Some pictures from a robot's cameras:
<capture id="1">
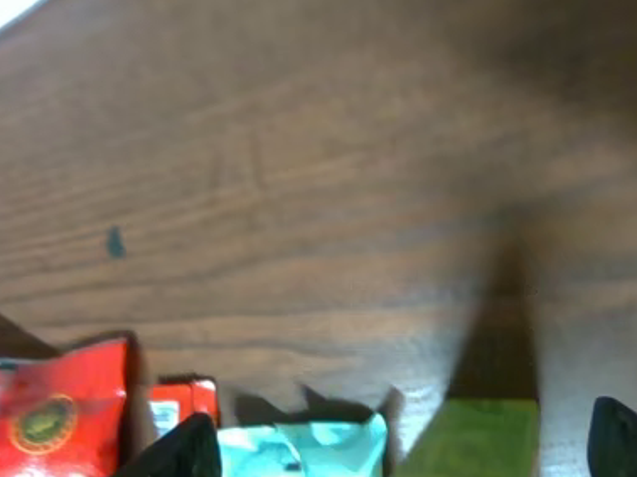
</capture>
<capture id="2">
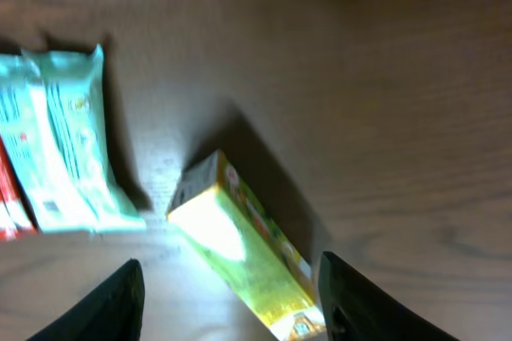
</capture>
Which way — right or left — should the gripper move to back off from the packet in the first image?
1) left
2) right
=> 2
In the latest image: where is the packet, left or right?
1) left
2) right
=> 1
